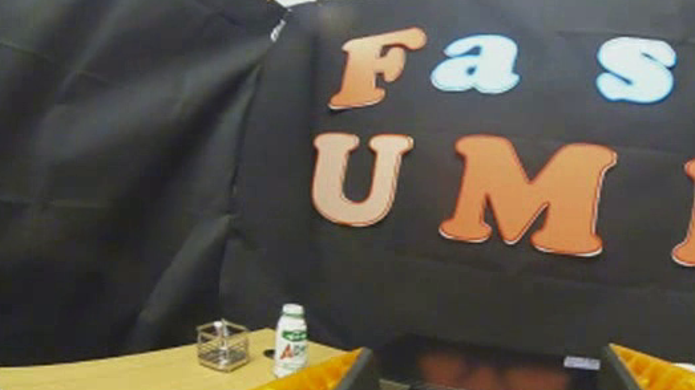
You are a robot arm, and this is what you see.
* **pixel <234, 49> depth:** 1493 millimeters.
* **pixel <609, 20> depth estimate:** 909 millimeters.
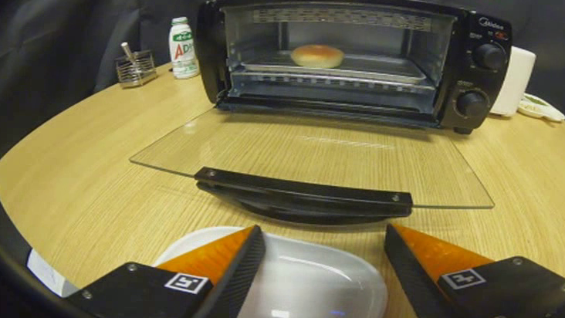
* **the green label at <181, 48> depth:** 583 millimeters.
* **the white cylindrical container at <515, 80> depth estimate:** 261 millimeters.
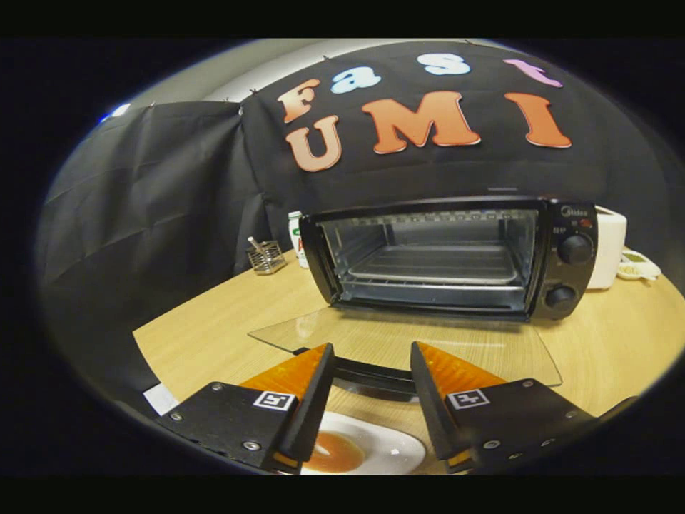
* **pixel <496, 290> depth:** 241 millimeters.
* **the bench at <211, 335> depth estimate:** 410 millimeters.
